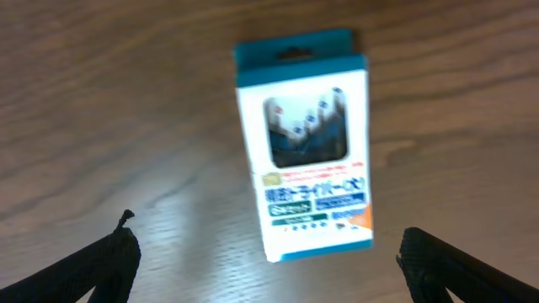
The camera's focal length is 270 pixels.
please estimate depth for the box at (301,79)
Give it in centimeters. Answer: Around 15.8 cm
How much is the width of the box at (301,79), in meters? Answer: Around 0.074 m
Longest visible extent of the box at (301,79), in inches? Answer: Around 5.8 in
